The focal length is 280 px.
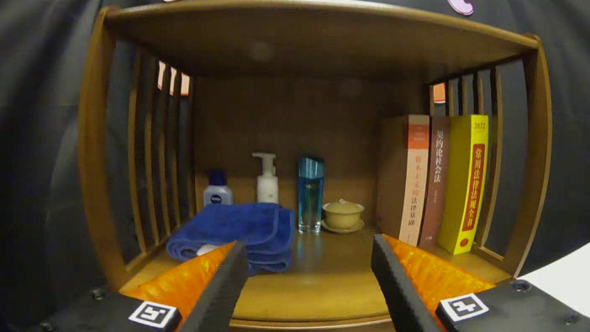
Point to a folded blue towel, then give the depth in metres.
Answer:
[241,232], 0.404 metres

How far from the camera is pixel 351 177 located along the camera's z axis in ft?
1.978

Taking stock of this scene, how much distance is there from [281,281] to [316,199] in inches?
8.97

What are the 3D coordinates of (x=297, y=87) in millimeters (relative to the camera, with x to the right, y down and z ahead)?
(4, -193, 571)

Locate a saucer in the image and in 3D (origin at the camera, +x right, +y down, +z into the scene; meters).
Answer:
(342, 229), at (0.094, 0.150, 0.540)

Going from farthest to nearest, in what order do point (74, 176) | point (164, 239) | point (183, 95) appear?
point (74, 176) > point (183, 95) > point (164, 239)

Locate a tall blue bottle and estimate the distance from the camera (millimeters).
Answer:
[310, 194], 549 millimeters

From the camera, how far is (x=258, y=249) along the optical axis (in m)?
0.383

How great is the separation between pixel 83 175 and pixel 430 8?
1.179m

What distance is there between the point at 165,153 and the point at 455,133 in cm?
50.3

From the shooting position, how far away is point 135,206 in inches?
13.38

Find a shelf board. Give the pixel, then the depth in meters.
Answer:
(313,30), 0.284 meters

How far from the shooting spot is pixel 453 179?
1.375ft

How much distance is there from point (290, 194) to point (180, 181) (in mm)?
236

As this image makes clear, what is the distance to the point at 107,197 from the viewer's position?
0.875ft

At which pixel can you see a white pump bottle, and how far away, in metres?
(266, 178), 0.563 metres

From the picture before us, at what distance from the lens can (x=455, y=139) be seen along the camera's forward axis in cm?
41.0

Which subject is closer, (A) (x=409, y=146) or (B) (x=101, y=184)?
(B) (x=101, y=184)

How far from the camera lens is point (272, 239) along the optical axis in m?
0.405

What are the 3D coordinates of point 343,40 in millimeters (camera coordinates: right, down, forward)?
(63, -185, 318)

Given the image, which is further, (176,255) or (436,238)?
(436,238)

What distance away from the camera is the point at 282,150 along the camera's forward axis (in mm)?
589

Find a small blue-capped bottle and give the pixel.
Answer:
(217, 187)
